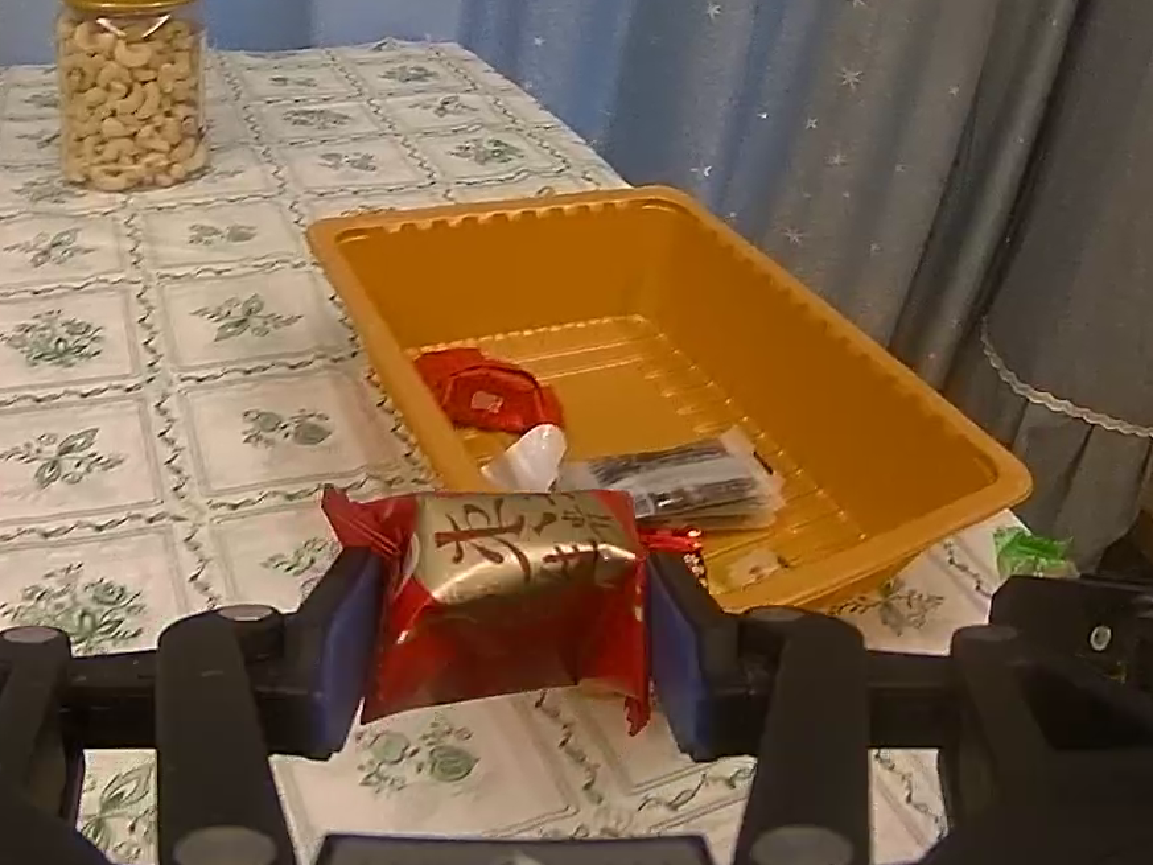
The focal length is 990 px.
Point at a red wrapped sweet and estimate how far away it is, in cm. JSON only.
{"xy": [485, 391], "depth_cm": 43.3}
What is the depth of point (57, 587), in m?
0.325
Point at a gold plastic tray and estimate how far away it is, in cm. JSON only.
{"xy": [783, 377], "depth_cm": 45.4}
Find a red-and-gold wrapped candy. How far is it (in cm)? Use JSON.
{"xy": [509, 600], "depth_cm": 13.7}
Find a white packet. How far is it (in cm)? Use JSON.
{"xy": [528, 457], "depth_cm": 38.4}
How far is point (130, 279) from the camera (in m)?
0.497
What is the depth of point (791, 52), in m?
1.205
